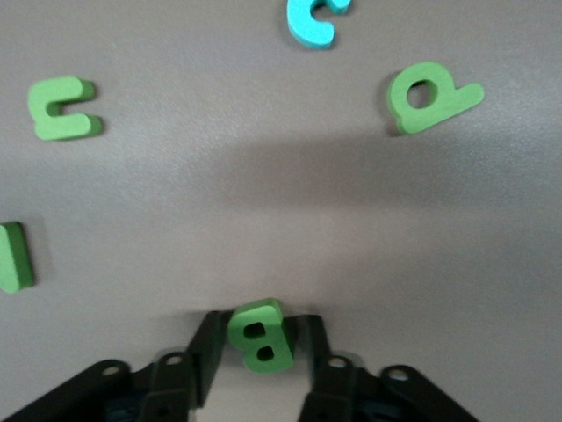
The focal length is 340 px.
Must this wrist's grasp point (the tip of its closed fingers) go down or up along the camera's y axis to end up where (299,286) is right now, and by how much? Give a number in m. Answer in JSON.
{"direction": "up", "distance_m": 0.031}

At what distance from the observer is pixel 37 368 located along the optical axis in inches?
6.36

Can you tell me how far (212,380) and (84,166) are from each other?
4.32 inches

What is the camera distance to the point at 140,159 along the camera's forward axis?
0.14 metres

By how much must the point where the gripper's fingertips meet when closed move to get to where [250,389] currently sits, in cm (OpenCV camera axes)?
(-0.5, 2.0, -0.5)

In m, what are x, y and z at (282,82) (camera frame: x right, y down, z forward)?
(-0.001, -0.054, 0.137)

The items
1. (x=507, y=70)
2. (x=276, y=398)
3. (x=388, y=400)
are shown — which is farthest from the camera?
(x=276, y=398)

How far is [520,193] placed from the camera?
14.1cm

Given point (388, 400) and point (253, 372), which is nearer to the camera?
point (388, 400)

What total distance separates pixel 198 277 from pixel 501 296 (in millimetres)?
134

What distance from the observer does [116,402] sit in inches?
4.08

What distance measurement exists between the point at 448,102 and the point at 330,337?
0.360ft

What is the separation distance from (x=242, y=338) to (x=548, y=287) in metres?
0.14

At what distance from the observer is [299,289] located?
0.15 metres

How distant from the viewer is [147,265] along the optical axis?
0.498 ft

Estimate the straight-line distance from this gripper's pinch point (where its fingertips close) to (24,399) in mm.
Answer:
119

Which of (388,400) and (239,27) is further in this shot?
(239,27)

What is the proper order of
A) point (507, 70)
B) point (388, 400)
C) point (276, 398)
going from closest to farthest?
1. point (388, 400)
2. point (507, 70)
3. point (276, 398)

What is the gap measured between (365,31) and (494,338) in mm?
144

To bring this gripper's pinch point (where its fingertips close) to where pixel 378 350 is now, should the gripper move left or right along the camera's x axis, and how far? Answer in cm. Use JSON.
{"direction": "right", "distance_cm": 5.3}

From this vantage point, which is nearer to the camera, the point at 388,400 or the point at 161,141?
the point at 388,400

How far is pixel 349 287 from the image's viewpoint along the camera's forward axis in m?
0.15

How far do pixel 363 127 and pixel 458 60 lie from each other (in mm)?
45

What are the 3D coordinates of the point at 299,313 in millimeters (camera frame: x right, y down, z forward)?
(7, 44, 153)

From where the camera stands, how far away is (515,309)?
0.489ft

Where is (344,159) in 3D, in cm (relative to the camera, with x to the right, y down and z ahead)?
(2.5, -2.3, 14.1)

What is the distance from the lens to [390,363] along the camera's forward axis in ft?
0.51
